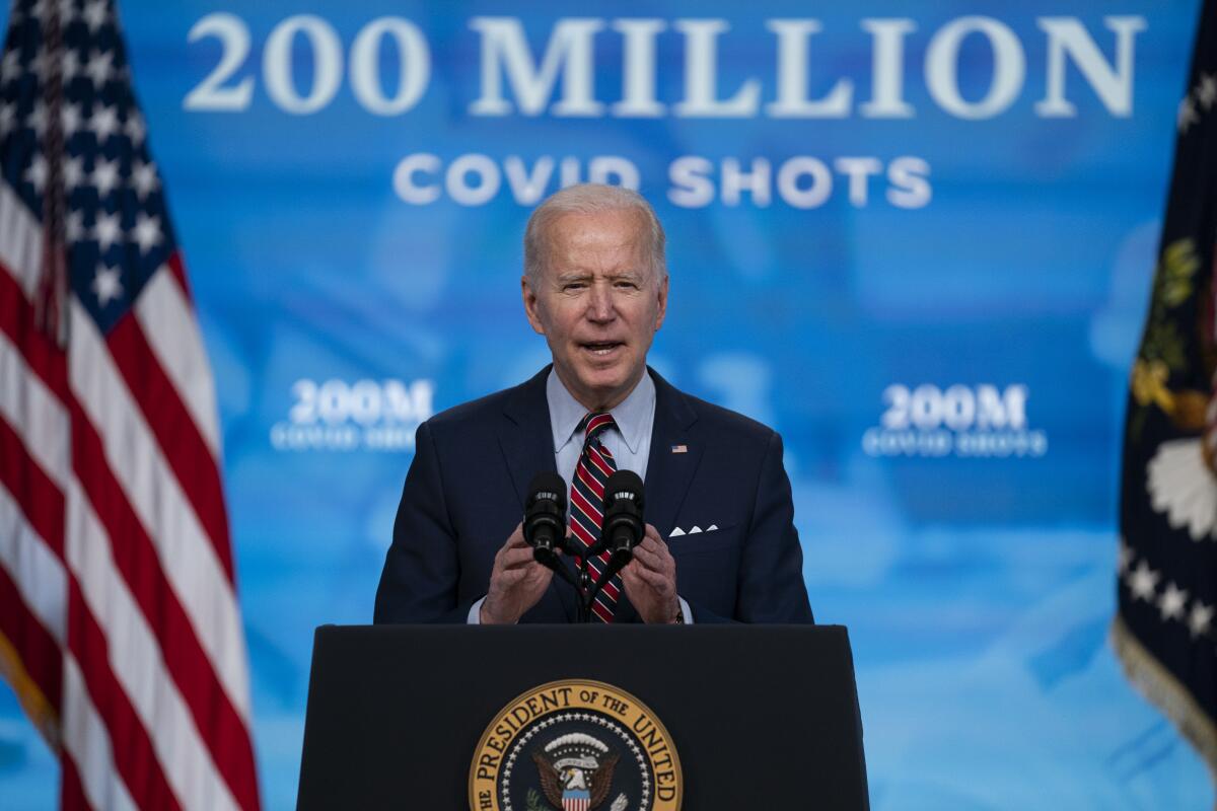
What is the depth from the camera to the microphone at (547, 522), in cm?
972.0
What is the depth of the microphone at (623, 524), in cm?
973.1
